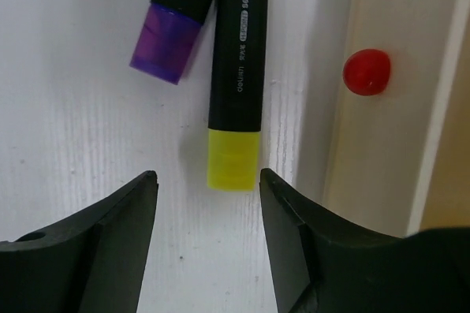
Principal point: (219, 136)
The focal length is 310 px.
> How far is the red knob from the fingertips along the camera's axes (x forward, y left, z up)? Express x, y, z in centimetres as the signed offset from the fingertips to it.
(-2.6, -6.4, 4.5)
